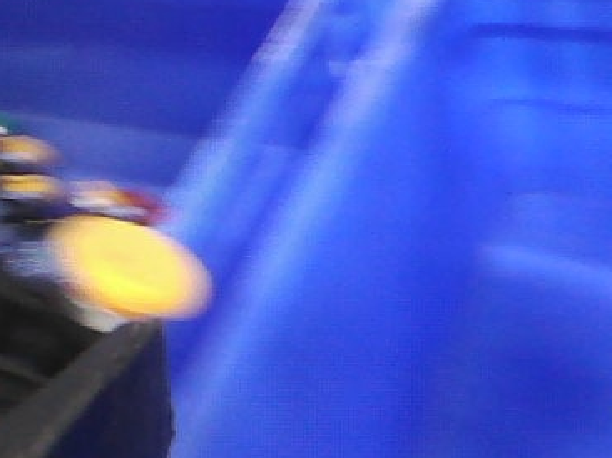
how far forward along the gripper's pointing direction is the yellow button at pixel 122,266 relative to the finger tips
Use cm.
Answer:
approx. 9.5 cm
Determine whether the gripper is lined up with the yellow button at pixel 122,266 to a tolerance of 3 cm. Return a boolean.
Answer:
false
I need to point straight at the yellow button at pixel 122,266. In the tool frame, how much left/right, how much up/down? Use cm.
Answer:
left: 7.0 cm; down: 3.5 cm
